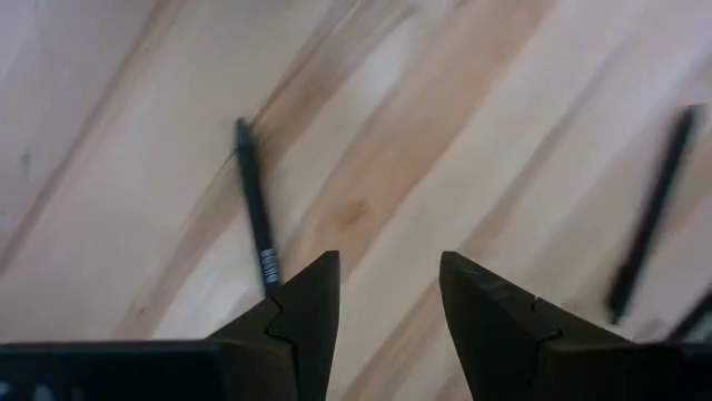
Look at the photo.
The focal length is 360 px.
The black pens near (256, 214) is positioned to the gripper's left.
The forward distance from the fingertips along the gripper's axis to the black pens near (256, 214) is 2.6 inches.
